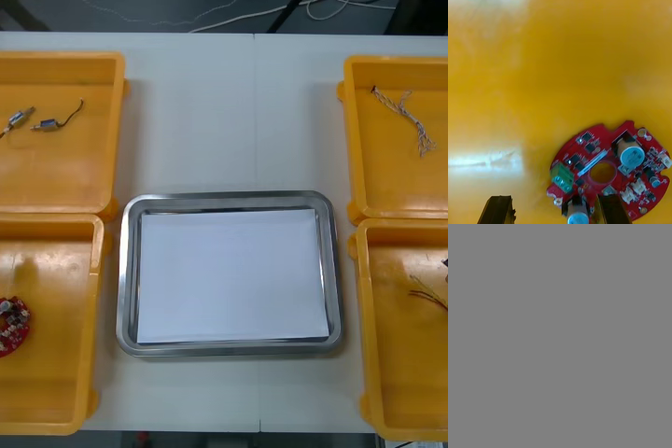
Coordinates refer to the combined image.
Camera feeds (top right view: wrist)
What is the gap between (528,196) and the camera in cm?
16.8

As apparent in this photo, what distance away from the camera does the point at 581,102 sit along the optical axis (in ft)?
0.453

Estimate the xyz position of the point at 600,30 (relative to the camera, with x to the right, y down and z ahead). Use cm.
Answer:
(2.4, -4.8, 12.0)

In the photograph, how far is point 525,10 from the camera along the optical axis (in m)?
0.111

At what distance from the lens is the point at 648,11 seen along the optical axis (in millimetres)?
118

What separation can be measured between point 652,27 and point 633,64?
2.4 cm

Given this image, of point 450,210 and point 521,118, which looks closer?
point 521,118

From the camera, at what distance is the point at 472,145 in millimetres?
142

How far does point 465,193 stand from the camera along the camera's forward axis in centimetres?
16.0

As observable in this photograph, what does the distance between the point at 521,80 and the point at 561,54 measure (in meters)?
0.029

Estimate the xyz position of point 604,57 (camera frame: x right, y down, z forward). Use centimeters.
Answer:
(2.8, -3.4, 12.7)

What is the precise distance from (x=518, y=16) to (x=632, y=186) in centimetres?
14.3

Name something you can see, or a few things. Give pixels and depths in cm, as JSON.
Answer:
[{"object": "board", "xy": [608, 177], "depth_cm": 16.2}]

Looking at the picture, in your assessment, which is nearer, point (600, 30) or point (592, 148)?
point (600, 30)

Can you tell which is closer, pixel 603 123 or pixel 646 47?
pixel 646 47

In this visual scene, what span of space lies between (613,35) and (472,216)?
0.175 m

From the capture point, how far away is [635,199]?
163 millimetres

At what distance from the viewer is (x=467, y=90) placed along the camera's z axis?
0.126 metres
